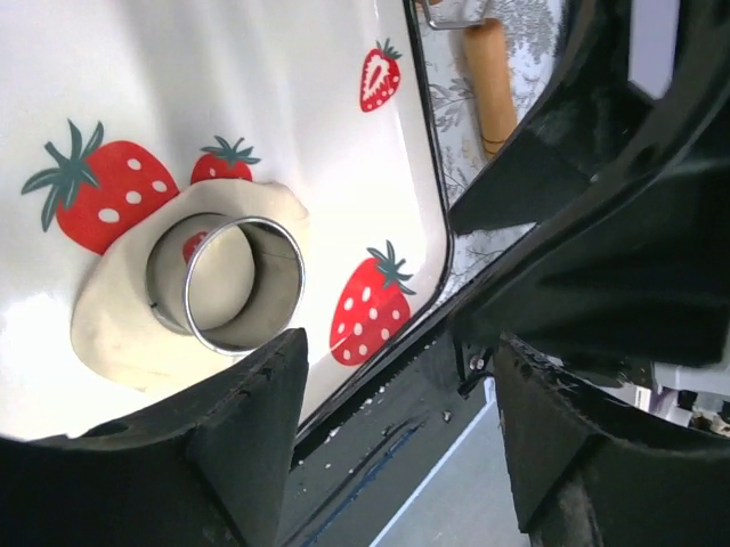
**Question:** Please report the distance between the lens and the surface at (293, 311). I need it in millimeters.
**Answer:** Its depth is about 234 mm.

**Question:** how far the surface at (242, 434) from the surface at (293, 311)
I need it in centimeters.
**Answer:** Around 14.3 cm, point to point.

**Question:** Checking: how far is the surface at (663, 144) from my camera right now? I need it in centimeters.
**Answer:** The surface at (663, 144) sits about 10.4 cm away.

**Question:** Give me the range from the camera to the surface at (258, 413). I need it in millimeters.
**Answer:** 100 mm from the camera.

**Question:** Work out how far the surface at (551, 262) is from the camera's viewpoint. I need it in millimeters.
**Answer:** 135 mm, roughly.

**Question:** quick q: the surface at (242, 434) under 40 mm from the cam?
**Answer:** No

